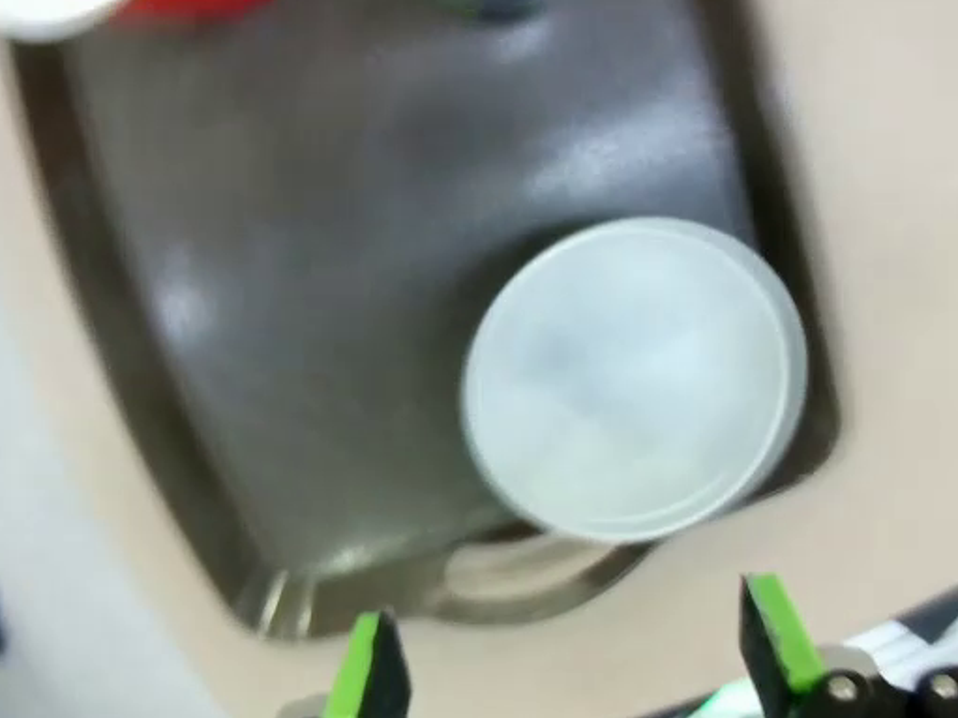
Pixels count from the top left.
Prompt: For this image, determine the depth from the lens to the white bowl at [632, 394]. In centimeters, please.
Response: 28.8 centimeters

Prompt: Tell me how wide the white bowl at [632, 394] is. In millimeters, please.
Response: 155 millimeters

